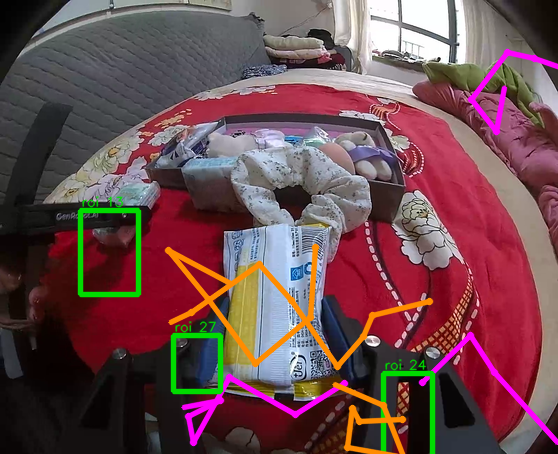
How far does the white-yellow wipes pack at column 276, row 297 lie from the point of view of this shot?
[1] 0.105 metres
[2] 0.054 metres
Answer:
1
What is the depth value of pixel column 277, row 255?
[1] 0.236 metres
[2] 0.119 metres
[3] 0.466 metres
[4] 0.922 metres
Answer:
2
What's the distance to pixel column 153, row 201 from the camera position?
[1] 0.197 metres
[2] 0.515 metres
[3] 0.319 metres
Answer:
1
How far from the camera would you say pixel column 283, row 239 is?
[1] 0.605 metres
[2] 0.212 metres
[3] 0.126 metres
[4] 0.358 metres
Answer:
3
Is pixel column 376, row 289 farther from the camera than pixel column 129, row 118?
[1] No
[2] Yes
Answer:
1
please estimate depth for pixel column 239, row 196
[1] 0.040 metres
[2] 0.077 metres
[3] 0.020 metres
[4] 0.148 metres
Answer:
4
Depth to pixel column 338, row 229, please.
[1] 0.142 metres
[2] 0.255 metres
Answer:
1
